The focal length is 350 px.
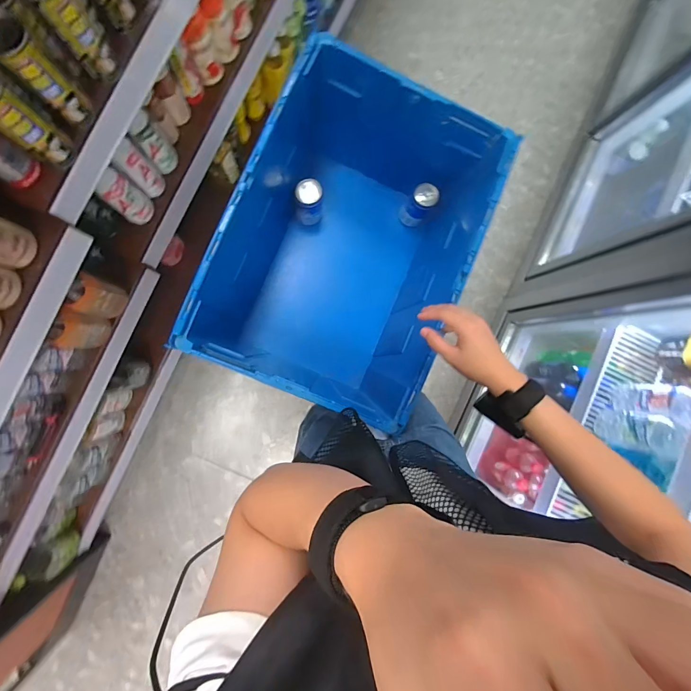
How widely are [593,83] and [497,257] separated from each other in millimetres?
877

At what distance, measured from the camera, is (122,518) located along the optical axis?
47.94 inches

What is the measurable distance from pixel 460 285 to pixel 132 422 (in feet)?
3.475

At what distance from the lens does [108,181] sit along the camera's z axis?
2.171ft

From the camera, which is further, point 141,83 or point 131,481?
point 131,481

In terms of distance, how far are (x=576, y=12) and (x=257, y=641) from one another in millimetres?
2109

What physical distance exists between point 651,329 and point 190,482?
1.503m

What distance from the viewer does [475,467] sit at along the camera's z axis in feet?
3.673

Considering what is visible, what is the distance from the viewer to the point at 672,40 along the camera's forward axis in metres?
1.301

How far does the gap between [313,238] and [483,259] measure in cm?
77.5

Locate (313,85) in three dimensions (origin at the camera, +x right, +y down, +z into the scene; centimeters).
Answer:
(-5.9, -47.9, 63.7)

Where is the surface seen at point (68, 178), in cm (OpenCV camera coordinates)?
(-42.3, -25.6, 52.8)

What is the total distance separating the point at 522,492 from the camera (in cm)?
98.7

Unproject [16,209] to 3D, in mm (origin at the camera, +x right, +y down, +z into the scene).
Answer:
(-495, -204, 520)

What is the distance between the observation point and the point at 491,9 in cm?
132.4

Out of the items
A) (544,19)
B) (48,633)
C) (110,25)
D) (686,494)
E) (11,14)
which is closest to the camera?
(11,14)

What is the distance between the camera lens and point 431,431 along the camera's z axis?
0.668 metres

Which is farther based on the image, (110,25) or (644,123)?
(644,123)

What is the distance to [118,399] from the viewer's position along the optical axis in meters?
0.977

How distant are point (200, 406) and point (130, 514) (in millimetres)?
453

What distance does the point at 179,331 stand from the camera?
542 millimetres

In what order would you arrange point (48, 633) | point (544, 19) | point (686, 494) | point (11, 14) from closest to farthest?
1. point (11, 14)
2. point (686, 494)
3. point (48, 633)
4. point (544, 19)

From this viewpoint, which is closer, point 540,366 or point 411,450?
point 411,450
